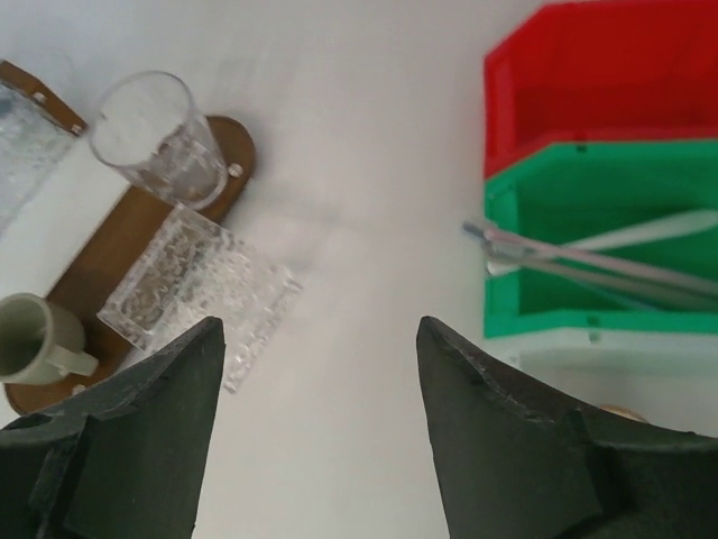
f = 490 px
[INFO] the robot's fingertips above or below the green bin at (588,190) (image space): below
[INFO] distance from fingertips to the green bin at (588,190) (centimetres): 27.7
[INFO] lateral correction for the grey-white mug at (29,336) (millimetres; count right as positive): -240
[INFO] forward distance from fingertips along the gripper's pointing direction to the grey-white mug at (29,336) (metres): 0.123
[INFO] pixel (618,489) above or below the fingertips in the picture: below
